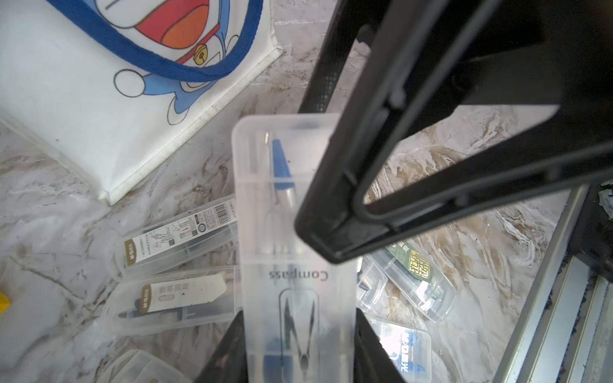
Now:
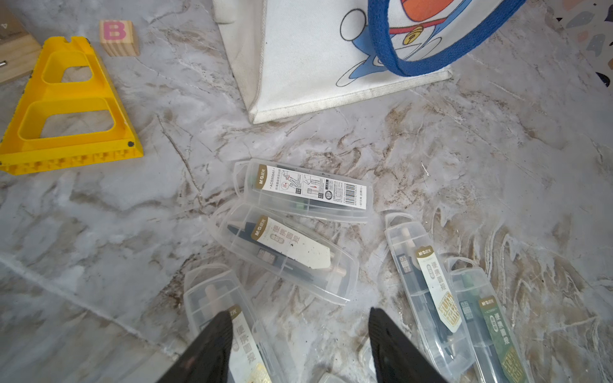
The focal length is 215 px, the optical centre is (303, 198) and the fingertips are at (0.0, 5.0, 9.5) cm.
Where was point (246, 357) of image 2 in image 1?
out of view
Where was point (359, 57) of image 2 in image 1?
[166, 99]
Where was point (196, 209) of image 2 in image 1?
[87, 317]
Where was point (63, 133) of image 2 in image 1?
out of view
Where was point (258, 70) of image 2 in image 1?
[75, 163]
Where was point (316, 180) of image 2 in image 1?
[185, 222]
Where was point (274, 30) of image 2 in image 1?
[56, 126]
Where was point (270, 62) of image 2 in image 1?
[80, 150]
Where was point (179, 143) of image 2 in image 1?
[44, 268]
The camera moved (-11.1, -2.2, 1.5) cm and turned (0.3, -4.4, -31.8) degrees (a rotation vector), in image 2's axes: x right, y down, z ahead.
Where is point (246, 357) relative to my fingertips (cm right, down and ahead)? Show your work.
Match in image 1: out of view, so can't triangulate
Depth ≈ 16.1 cm
Right of the camera ≈ -4.2 cm
Down from the camera ≈ 11.1 cm
From the fingertips = (right, down, depth) - fingertips = (-4.2, 11.1, 16.1) - (0.0, 5.0, 9.5) = (-4.2, 6.1, 6.6) cm
Is that point where the fingertips would close? no
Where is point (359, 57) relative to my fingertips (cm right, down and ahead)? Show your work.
Match in image 1: (166, 99)
Lens distortion: small
Corrected for the turn = (166, 99) rotated by (-0.3, 4.4, 31.8) degrees = (256, 53)
Shift in x = 256 - 359 = -103 px
Pixels from centre = 256 - 303 = -47 px
Depth = (focal length · move right - pixels from centre · move ahead) / shift = (215 · (-11.1) - (-47) · 1.5) / (-103) = (-2386.5 - (-70.5)) / (-103) = -2316 / (-103) = 22.5 cm
Right of the camera ≈ 5.9 cm
Down from the camera ≈ -13.8 cm
From the fingertips = (right, down, depth) - fingertips = (5.9, -13.8, 22.5) - (0.0, 5.0, 9.5) = (5.9, -18.8, 13.0) cm
Is that point where the fingertips would close? no
